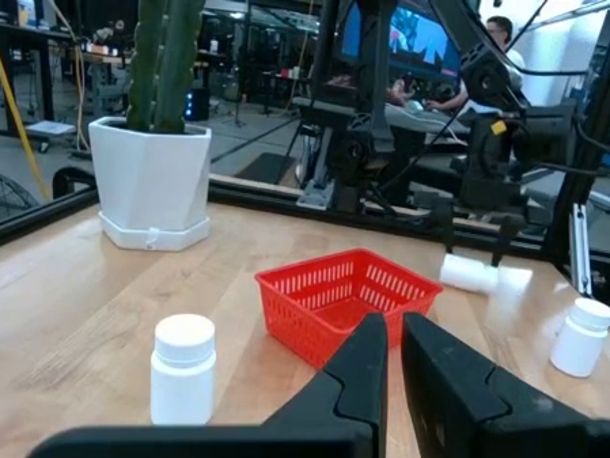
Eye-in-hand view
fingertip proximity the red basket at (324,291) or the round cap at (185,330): round cap
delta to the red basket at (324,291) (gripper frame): left by 3.9 cm, then down by 14.7 cm, then forward by 32.8 cm
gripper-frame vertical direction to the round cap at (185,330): down
